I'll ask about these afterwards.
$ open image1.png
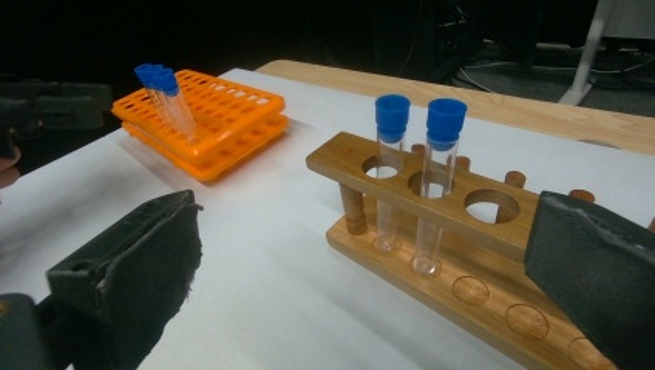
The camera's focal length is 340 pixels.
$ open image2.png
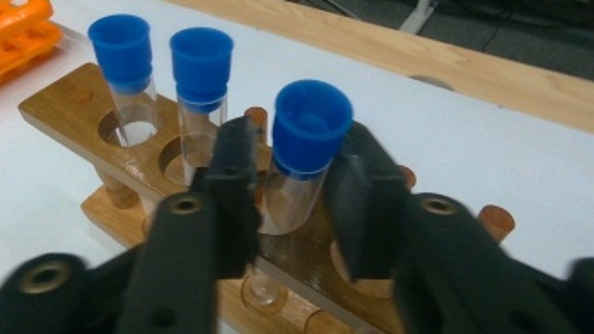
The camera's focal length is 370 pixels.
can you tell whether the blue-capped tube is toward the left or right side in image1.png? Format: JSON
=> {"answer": "right"}
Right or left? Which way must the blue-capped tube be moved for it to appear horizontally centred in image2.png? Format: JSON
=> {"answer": "right"}
